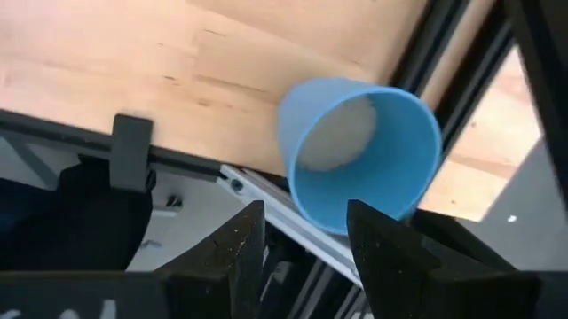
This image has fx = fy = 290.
Question: Distance, the spot at (421, 265) to the spot at (262, 168)? I need it in metres. A rough figure will do.
Answer: 0.19

Question: Which lies at a shorter distance from the camera: the spot at (444, 31) or the spot at (421, 265)?
Answer: spot at (421, 265)

Question: I'd like the distance from the camera to the spot at (252, 53). I need it in metres. A rough figure will do.
Answer: 0.20

Question: Please tell me the depth of the spot at (262, 168) as seen from the camera. I need it in metres. A rough figure will do.
Answer: 0.24

